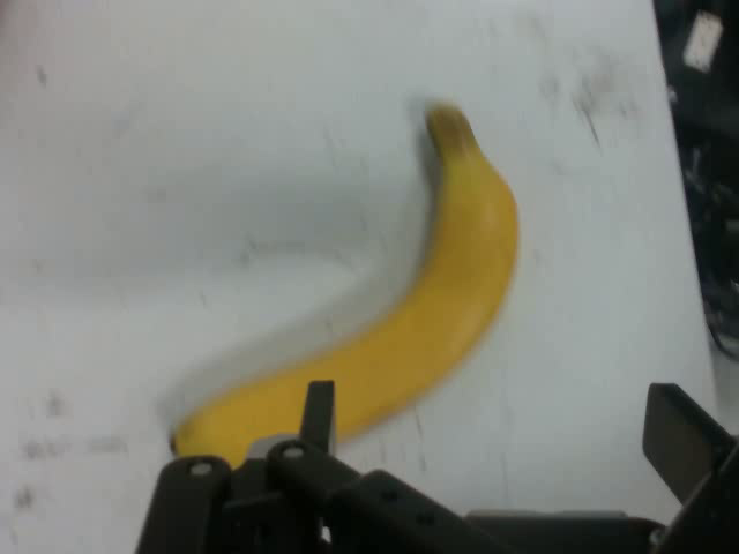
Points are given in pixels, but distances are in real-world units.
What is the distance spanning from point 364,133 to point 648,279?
150 mm

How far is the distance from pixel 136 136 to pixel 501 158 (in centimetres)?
16.7

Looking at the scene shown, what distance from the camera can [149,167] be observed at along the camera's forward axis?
1.045 ft

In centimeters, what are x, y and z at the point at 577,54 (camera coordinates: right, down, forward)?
(9.6, -10.2, 32.4)

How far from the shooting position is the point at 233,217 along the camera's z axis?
0.32 m

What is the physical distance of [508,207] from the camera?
301mm

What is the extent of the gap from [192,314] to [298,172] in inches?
3.20

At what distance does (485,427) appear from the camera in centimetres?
33.0

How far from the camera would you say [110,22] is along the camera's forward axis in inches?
12.47

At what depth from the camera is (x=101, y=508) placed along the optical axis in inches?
12.44

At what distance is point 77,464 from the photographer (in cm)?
31.6

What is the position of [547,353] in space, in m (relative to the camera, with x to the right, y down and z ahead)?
(0.084, 0.037, 0.330)

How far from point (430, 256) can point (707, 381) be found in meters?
0.15

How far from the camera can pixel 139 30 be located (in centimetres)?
31.7

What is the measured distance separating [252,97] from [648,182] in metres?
0.19

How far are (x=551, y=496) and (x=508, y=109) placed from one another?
0.18 meters

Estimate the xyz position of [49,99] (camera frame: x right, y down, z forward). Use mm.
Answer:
(-144, -79, 317)

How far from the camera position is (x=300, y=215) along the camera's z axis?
0.32 meters
